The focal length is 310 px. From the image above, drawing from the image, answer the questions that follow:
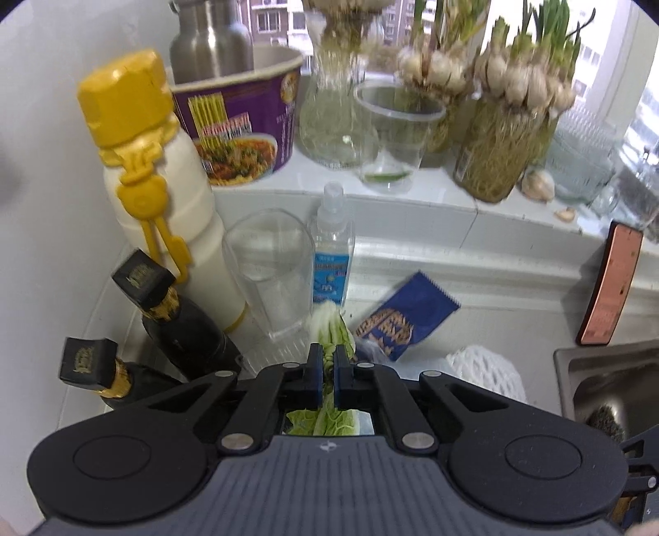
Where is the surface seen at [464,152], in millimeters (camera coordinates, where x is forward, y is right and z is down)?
(239, 122, -114)

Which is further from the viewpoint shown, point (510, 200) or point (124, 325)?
point (510, 200)

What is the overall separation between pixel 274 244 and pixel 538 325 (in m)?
0.315

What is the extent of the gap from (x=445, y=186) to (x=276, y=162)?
6.13 inches

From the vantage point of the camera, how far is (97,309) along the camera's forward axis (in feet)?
0.576

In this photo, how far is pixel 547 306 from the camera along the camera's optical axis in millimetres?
315

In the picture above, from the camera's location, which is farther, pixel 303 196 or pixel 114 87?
pixel 303 196

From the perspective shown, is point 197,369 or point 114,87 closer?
point 114,87

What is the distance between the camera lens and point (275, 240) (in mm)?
246

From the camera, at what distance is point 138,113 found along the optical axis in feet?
0.360

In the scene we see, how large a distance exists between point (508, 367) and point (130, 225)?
0.895ft

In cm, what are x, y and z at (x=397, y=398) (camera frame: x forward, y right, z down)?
(7.8, 1.9, 3.3)

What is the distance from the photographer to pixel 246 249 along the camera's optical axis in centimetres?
25.6

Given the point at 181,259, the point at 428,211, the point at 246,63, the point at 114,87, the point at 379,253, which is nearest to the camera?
the point at 114,87

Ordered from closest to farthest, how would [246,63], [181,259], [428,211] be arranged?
1. [181,259]
2. [246,63]
3. [428,211]

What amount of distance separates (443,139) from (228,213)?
0.209 meters

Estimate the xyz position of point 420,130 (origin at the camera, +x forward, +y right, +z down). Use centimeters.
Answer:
(19.0, 6.4, -10.5)

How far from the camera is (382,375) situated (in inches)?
3.70

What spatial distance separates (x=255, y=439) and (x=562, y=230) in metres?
0.328

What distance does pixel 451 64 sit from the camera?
0.184 metres

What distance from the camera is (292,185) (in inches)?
9.83

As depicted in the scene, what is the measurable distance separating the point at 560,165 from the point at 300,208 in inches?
10.99

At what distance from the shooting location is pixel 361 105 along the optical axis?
190mm
